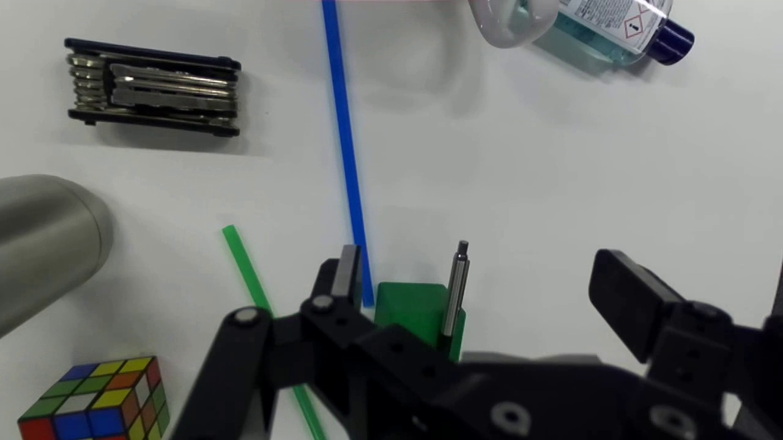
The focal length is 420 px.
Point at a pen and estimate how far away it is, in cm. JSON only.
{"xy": [457, 286], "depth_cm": 25.1}
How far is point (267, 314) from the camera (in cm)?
11.1
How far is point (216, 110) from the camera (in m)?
0.240
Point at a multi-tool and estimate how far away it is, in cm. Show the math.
Pixel: (153, 91)
Opposite edges: (148, 125), (155, 49)
Apparent size = sqrt((155 - 148)^2 + (125 - 49)^2) = 76 px
Real size: about 4.1 cm
Depth = focal length * real size / apparent size = 420 * 4.1 / 76 = 22.7 cm
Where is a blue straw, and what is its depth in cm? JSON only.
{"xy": [345, 134], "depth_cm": 27.4}
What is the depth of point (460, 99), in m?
0.284
